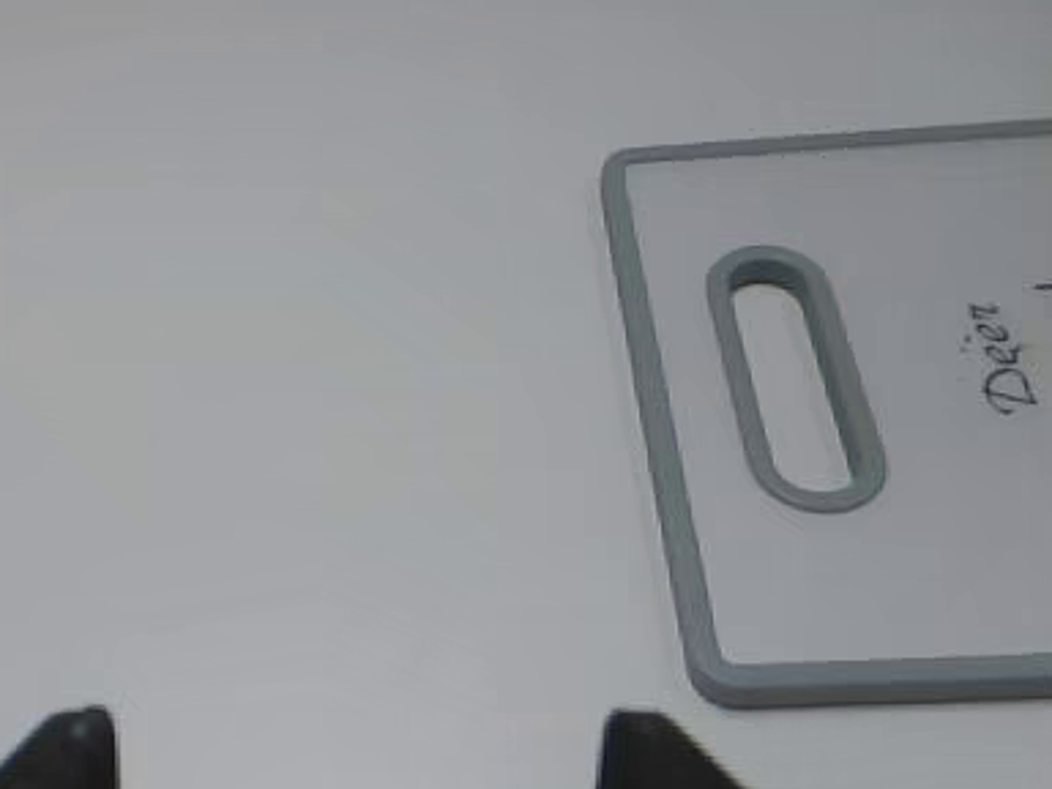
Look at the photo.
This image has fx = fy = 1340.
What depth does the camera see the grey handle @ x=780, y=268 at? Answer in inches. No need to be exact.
around 18 in

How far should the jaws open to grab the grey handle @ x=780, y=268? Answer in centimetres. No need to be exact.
around 4 cm

